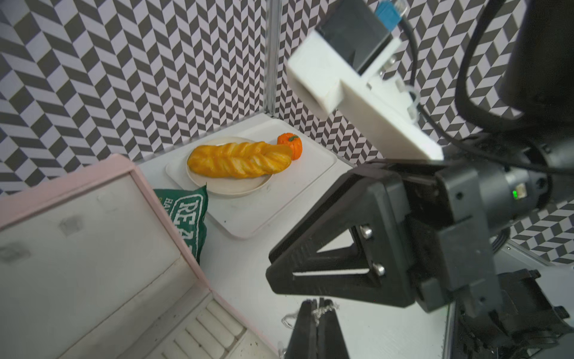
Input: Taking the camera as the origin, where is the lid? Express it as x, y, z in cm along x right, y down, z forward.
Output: -16.3, 3.8, 15.5
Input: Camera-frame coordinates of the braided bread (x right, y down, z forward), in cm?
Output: -12.9, -6.6, 45.4
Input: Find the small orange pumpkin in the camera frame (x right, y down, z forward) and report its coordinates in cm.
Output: -3.9, -13.1, 53.4
